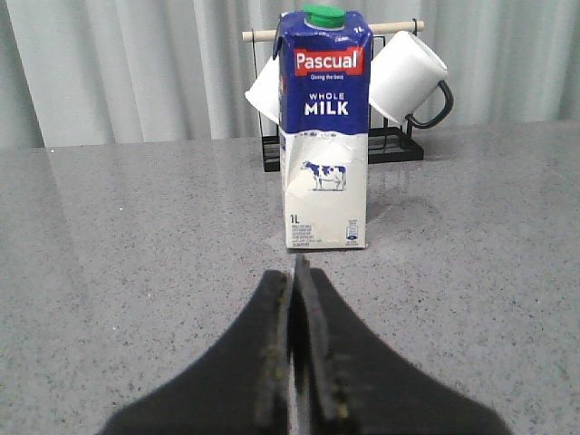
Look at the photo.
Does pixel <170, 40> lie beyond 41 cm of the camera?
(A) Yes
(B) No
A

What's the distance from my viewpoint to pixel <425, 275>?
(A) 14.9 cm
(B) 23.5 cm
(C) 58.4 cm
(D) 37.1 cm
D

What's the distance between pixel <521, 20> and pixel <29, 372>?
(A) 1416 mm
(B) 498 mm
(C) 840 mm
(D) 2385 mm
C

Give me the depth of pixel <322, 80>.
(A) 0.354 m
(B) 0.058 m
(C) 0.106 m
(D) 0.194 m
A

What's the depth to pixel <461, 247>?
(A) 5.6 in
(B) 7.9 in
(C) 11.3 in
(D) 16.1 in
D

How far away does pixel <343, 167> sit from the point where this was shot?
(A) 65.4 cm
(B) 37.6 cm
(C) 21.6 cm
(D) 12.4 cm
B

